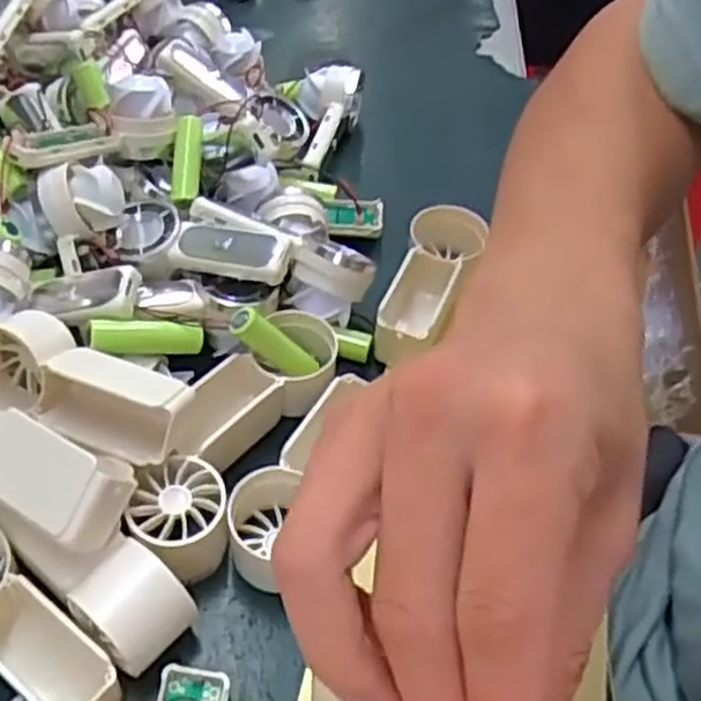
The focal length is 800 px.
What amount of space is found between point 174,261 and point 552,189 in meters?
0.172

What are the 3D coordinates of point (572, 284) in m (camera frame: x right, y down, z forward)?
(0.067, -0.020, 0.253)

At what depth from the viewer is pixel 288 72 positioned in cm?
57.1

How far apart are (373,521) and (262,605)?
0.142 metres

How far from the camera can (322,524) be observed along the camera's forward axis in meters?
0.190

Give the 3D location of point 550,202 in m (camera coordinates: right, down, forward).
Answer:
(0.071, -0.053, 0.294)

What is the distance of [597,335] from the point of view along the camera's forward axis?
8.98 inches

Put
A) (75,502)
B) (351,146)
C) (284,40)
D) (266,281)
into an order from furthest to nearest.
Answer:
(284,40) > (351,146) > (266,281) > (75,502)

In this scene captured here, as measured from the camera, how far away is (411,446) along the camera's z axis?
18.8 centimetres

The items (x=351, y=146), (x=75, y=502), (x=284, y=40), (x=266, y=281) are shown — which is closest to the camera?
(x=75, y=502)

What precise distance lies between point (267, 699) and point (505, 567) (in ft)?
0.524

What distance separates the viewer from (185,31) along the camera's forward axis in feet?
1.701

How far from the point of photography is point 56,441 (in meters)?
0.282

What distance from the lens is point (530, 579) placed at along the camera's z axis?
0.566 feet

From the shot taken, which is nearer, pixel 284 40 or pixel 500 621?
pixel 500 621

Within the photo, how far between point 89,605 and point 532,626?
0.168 m

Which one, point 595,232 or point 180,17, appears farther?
point 180,17

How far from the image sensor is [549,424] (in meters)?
0.177

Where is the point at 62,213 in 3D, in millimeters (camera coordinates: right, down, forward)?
(-133, -64, 361)

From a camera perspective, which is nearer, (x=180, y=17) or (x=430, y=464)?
(x=430, y=464)

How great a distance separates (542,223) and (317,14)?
39.1cm

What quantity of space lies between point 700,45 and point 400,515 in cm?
23.9

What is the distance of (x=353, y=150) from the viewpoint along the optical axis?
0.511m
